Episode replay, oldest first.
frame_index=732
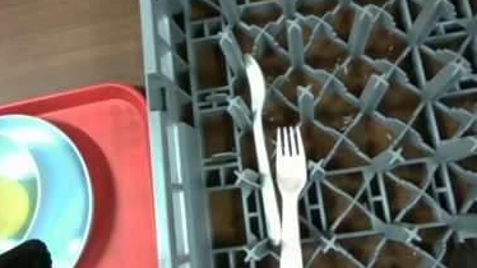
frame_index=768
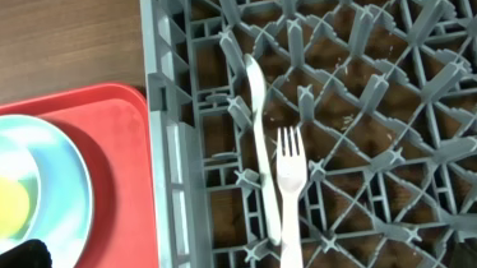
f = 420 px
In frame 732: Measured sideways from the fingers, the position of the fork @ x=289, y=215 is 3 cm right.
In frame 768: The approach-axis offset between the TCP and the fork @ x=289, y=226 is 18 cm.
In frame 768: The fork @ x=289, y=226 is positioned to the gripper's right.
